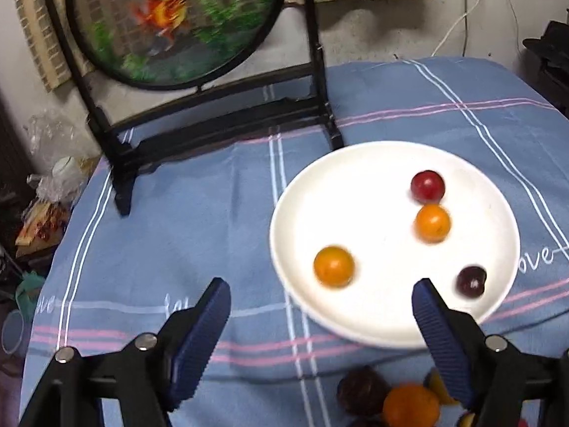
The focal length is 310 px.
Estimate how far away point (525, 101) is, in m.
0.448
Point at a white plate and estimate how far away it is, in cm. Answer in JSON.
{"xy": [351, 198], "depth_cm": 35.1}
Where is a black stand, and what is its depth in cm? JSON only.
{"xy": [128, 160], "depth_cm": 41.6}
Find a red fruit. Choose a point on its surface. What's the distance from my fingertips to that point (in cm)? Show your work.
Where the fingertips would meet: pixel (319, 280), depth ≈ 13.1 cm
Red fruit: pixel (428, 187), depth ≈ 31.6 cm
Forward = object depth - fingertip depth = 31.6 - 13.1 = 18.5 cm
Right of the fingertips ≈ 11.9 cm
Down from the fingertips ≈ -4.9 cm
Straight-line distance = sqrt(forward^2 + right^2 + down^2) = sqrt(18.5^2 + 11.9^2 + (-4.9)^2) = 22.5 cm
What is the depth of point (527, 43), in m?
0.900
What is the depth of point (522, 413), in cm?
17.0
